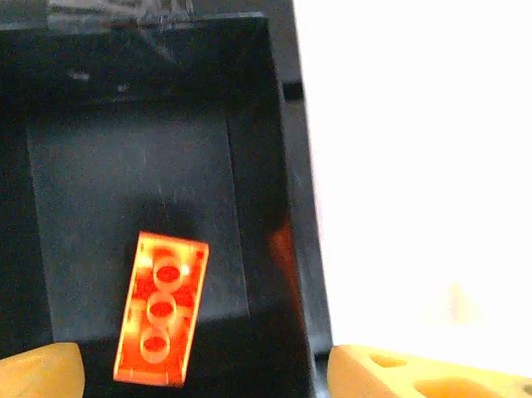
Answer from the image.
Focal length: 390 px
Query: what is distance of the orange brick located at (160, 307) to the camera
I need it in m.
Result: 0.17
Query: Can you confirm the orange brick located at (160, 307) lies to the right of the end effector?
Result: no
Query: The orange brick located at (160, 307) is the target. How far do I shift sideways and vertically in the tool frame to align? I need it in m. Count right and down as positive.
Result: [-0.03, 0.04]
